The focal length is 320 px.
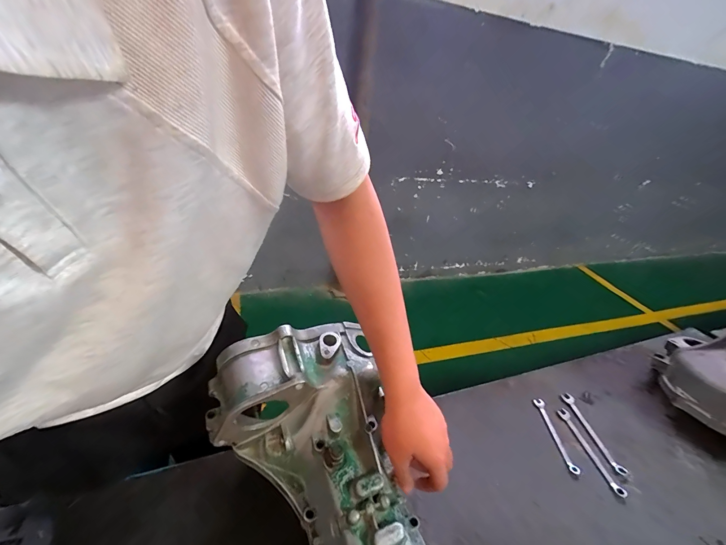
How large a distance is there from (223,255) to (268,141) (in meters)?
0.11

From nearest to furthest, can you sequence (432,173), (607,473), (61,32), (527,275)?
(61,32) → (607,473) → (432,173) → (527,275)

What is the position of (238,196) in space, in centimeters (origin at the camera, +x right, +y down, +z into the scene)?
(-9.8, -6.0, 25.2)

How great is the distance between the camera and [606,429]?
675mm

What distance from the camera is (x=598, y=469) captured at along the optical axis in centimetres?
60.8

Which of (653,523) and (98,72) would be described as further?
(653,523)

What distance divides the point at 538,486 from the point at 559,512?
43 millimetres

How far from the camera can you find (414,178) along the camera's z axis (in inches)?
74.89

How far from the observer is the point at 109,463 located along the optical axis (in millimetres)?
429

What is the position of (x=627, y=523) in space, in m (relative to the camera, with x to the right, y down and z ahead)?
(0.442, 0.419, 0.538)

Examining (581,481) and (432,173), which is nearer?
(581,481)

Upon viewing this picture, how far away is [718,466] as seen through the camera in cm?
64.5

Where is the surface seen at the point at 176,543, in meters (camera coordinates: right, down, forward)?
(-0.261, 0.380, 0.451)

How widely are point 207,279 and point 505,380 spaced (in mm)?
704

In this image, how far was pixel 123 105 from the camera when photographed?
0.16 meters

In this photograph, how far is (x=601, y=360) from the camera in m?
0.86

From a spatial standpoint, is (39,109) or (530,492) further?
(530,492)

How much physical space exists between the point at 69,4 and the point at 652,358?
114.7 cm

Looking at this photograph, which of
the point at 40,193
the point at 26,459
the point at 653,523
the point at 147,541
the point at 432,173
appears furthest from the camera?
the point at 432,173

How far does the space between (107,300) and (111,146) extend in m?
0.10

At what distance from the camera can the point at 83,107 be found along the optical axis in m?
0.15

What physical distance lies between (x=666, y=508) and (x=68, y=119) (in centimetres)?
93.0

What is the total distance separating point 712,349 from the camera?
0.70 meters
